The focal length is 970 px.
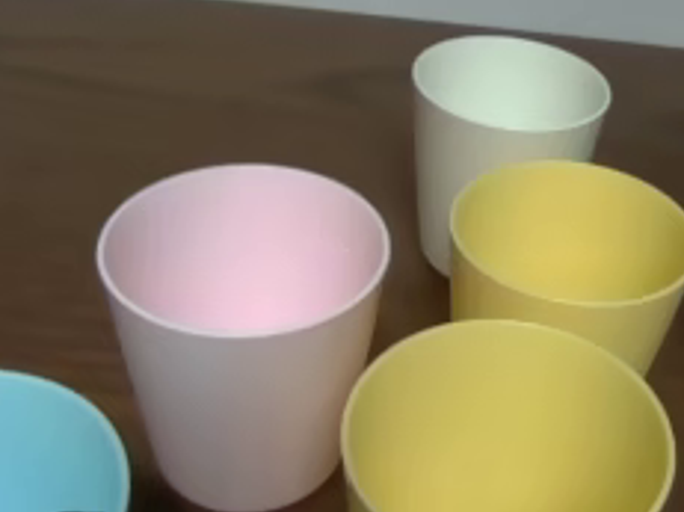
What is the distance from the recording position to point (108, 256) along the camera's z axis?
0.874 ft

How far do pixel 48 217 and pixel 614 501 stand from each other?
0.889ft

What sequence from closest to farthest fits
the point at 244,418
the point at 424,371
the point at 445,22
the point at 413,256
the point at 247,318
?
the point at 424,371
the point at 244,418
the point at 247,318
the point at 413,256
the point at 445,22

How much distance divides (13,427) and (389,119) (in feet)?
0.976

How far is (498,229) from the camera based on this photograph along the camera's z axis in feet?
1.000

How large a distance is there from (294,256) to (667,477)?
0.143 m

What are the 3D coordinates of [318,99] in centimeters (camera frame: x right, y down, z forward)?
(-1.0, -8.1, 50.8)

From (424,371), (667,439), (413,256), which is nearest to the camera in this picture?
(667,439)

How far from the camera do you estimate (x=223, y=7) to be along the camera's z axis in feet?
1.939

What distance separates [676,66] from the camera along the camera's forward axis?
564mm

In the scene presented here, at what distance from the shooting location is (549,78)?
375 mm

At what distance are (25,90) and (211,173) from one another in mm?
241

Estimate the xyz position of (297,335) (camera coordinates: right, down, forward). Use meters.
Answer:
(-0.010, 0.020, 0.247)

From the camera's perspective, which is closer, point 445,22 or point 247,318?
point 247,318

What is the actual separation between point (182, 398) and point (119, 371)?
0.299 ft

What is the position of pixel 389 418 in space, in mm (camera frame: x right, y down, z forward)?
(13, 40, 244)

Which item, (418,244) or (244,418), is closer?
(244,418)

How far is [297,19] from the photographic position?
0.586 metres

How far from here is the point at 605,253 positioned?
1.017ft

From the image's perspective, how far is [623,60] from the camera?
56.3 centimetres

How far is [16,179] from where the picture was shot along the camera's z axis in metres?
0.441

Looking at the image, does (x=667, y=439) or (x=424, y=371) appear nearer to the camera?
(x=667, y=439)

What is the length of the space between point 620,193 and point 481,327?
8.9cm
